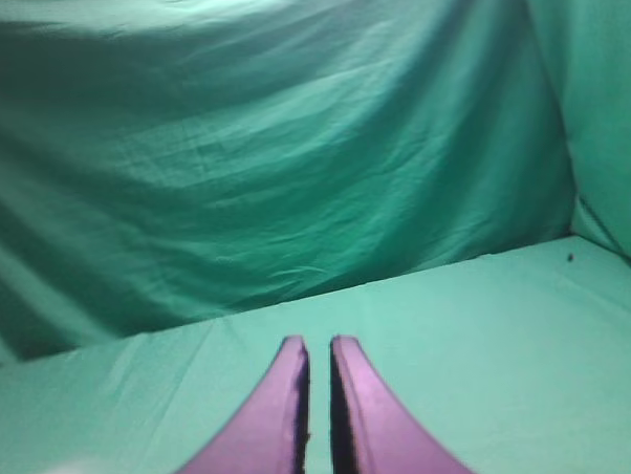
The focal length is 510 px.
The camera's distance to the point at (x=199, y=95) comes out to 28.3 inches.
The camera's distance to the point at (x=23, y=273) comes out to 32.3 inches.
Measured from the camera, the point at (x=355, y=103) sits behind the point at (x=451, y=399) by 9.7 inches.
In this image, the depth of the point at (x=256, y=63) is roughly 27.5 inches.
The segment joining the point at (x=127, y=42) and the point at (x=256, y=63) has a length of 7.0 inches.
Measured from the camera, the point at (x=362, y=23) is 26.4 inches away.
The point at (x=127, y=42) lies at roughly 27.6 inches from the camera.
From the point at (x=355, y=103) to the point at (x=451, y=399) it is 16.1 inches.
